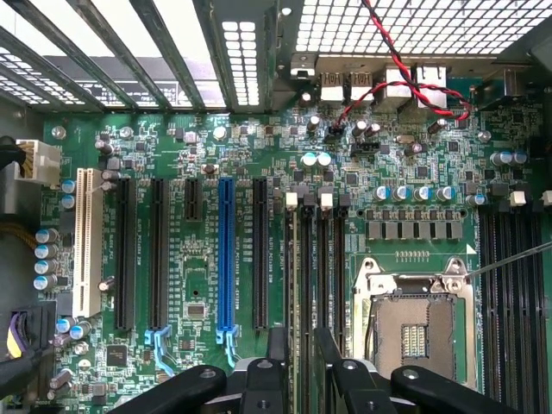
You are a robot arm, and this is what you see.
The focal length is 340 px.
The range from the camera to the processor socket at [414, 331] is 210 millimeters.
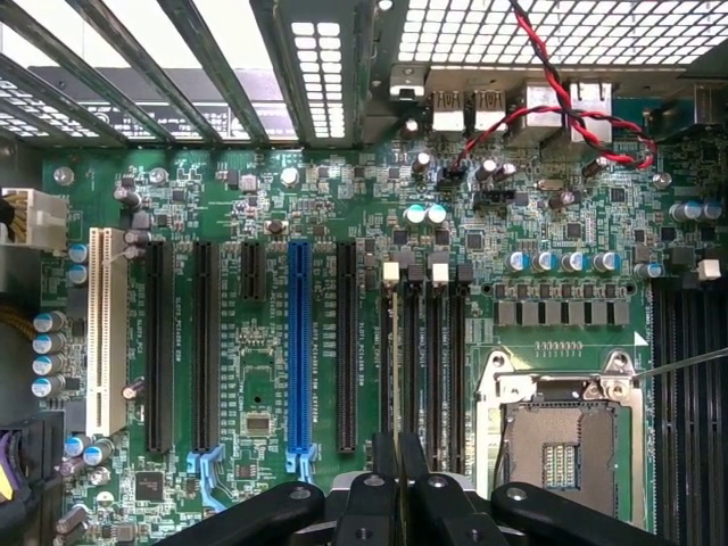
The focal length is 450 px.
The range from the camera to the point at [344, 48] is 119 millimeters.
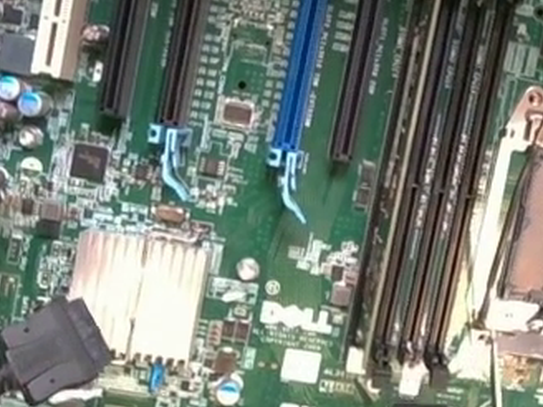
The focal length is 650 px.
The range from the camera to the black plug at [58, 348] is 186 millimeters.
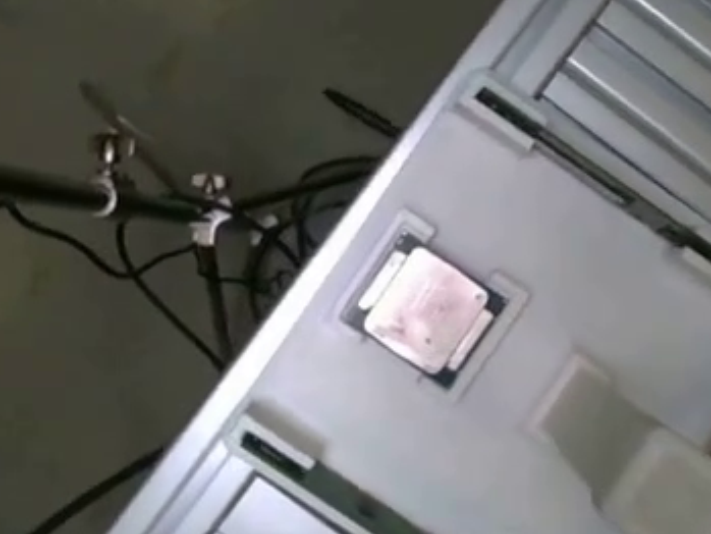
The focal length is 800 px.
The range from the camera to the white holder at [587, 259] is 338 millimeters.
